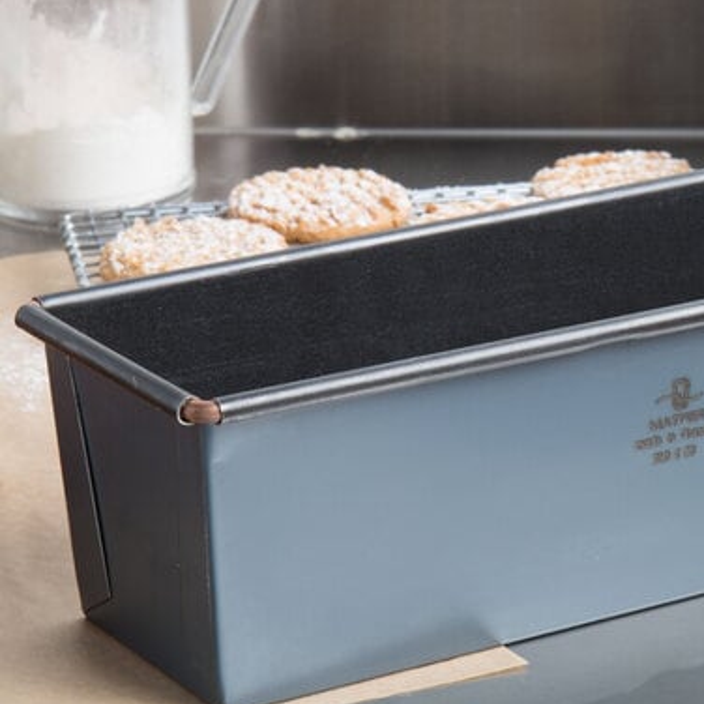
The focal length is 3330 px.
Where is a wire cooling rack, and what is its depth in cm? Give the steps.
Position in the image: (120, 218)
Opposite edges: (64, 240), (528, 188)
Apparent size = sqrt((528 - 64)^2 + (240 - 188)^2) = 467 px
Physical size: about 17.7 cm
Depth = focal length * physical size / apparent size = 3330 * 17.7 / 467 = 126.2 cm
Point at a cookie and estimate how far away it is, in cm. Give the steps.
Position in the image: (182, 244)
Opposite edges: (102, 255), (283, 236)
Apparent size = sqrt((283 - 102)^2 + (255 - 236)^2) = 182 px
Physical size: about 6.6 cm
Depth = focal length * physical size / apparent size = 3330 * 6.6 / 182 = 120.8 cm
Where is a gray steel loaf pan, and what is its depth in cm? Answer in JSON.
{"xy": [557, 409], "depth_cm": 93.9}
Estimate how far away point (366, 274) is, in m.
1.004
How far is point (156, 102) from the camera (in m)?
1.295
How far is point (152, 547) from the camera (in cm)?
92.8
